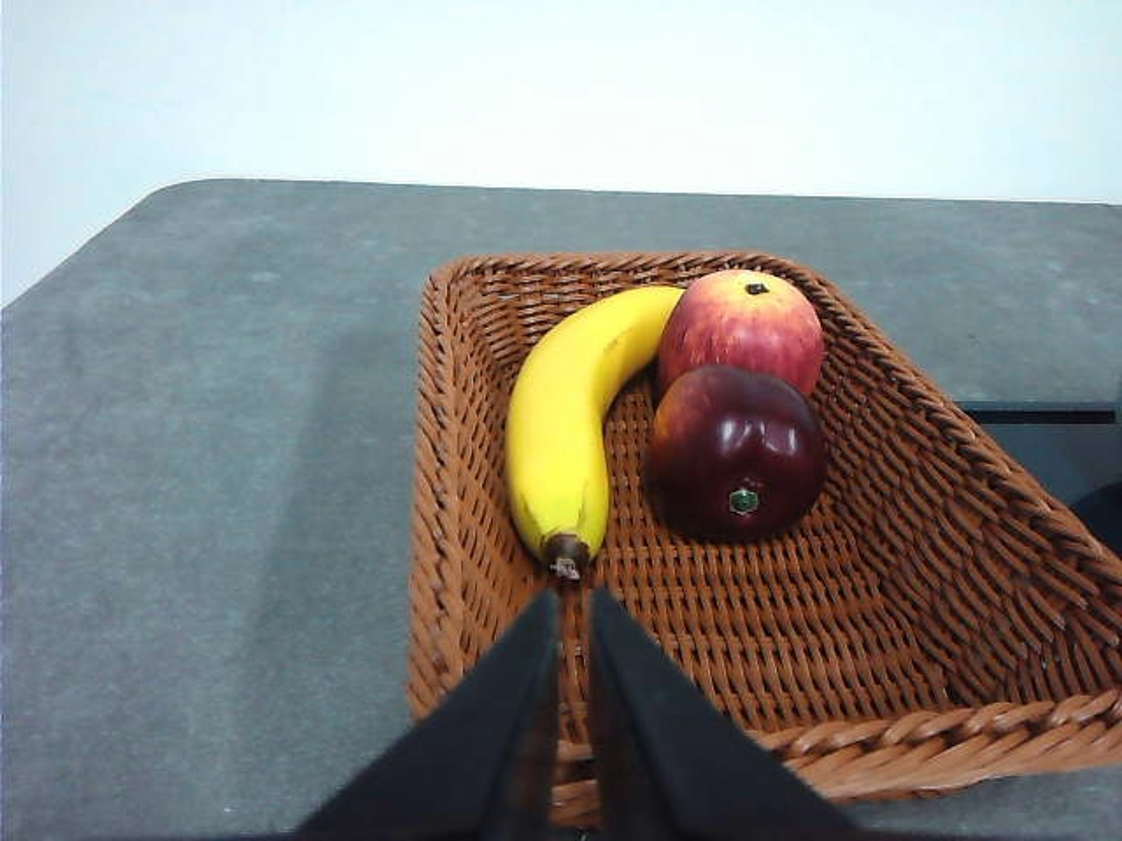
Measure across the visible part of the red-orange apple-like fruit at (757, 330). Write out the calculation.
Real span ≈ 6.5 cm
Edges: (665, 329), (821, 331)
Span in the image = sqrt((821 - 665)^2 + (331 - 329)^2) = 156 px
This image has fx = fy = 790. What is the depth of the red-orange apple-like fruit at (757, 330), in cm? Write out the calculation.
Distance = focal length * real span / span in the image = 790 * 6.5 / 156 = 32.9 cm
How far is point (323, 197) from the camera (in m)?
0.658
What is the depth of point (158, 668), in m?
0.255
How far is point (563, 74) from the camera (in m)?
0.662
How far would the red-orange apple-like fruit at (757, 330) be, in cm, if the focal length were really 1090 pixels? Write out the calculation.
Distance = focal length * real span / span in the image = 1090 * 6.5 / 156 = 45.4 cm
